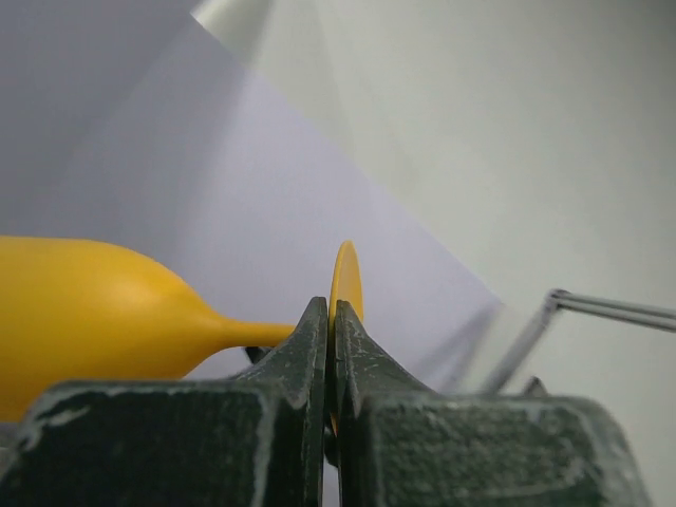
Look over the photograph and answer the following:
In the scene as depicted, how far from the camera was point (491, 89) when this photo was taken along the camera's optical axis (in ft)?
3.562

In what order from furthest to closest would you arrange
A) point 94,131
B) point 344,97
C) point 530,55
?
point 530,55 → point 344,97 → point 94,131

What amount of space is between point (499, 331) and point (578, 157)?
53.7 cm

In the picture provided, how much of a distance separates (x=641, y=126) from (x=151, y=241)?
53.68 inches

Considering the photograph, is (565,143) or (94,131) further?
(565,143)

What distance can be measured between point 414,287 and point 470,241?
20.5cm

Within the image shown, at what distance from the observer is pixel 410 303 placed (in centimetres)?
102.0

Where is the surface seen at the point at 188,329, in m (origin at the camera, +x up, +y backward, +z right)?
(-0.028, -0.159, -0.057)

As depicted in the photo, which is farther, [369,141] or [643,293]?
[643,293]

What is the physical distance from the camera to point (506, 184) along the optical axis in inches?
43.40

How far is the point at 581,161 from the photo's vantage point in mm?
1154

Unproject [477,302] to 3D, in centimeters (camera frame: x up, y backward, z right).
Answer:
(-12.2, -108.5, 37.0)

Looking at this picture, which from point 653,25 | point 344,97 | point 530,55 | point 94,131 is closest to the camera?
point 94,131

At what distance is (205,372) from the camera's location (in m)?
0.877

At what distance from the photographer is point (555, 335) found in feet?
3.780

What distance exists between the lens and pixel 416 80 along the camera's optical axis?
1.033 meters

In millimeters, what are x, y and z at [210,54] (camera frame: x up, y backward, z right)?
(428, -869, -268)

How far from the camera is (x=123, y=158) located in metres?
0.842

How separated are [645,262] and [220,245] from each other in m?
1.217

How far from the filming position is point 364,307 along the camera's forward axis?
0.981 meters

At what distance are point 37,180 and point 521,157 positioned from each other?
112.6 centimetres

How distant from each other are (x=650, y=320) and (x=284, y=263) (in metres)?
0.702
